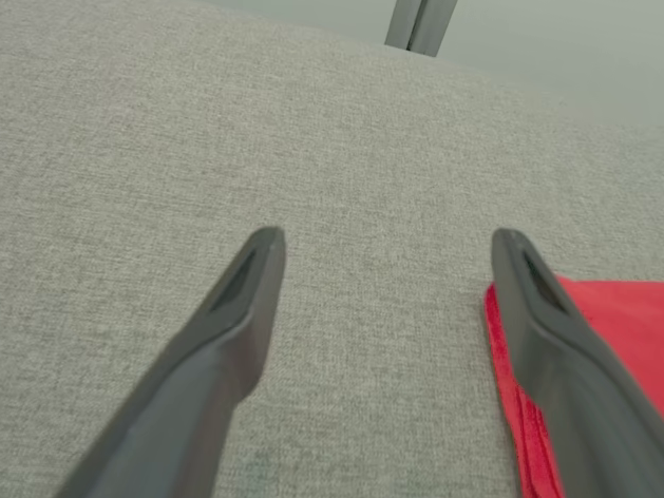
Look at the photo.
Input: how far away is the spot at pixel (317, 381) from the camera in this shot
Reply in plain English.
Output: 0.176 metres or so.
Input: 0.1 metres — is the spot at pixel (377, 213) closer than that to the camera? Return a boolean.
Output: false
Input: Tell me whether the spot at pixel (63, 109) is closer to the camera than the spot at pixel (261, 272). Return a boolean.
Output: false
Input: Does the gap between the lens and the spot at pixel (15, 274) exceed 0.4 metres? Return a boolean.
Output: false
Input: 0.1 metres: is the spot at pixel (208, 83) farther than that from the camera? Return a boolean.
Output: true
Input: camera to the spot at pixel (191, 435) distance pls
Reply in plain English.
Output: About 0.071 metres.
Input: Measure the spot at pixel (317, 381) to the spot at pixel (208, 83), straight line. Reply in plain English.
Output: Close to 0.182 metres.
Input: Say how far the spot at pixel (261, 272) is from the spot at pixel (63, 109). Reply in plain English.
Output: Around 0.198 metres, point to point.
